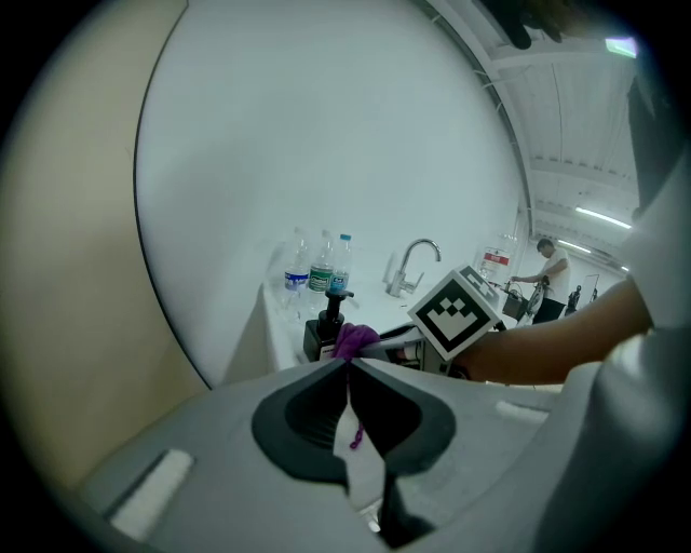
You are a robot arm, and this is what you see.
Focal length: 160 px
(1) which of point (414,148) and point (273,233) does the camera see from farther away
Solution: point (414,148)
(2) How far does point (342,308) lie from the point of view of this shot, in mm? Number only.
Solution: 518
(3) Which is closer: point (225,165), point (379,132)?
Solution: point (225,165)
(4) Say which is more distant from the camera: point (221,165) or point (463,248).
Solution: point (463,248)
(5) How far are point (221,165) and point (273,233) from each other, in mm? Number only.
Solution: 233
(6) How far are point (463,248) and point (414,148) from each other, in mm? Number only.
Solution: 830
